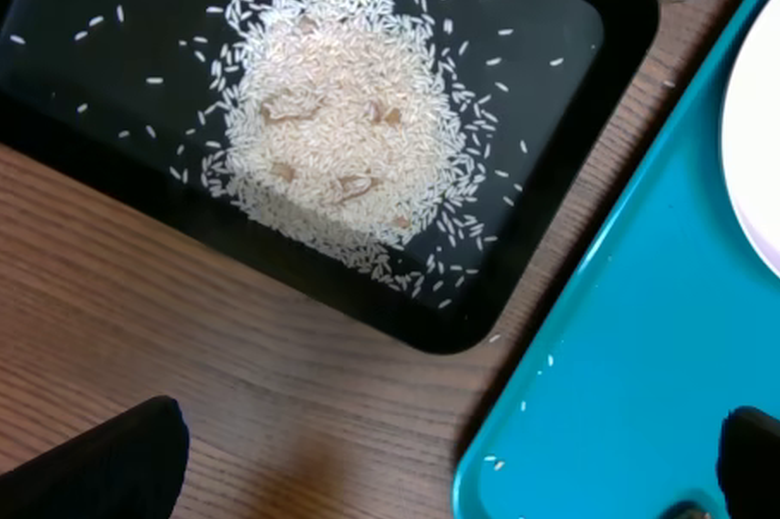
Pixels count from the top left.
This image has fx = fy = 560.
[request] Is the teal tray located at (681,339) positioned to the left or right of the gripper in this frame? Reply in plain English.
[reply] Confirmed: right.
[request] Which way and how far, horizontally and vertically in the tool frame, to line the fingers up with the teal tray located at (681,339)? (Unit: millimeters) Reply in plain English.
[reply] Shift 119mm to the right and 107mm down.
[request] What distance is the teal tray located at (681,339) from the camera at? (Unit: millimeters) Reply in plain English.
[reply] Looks like 292mm.
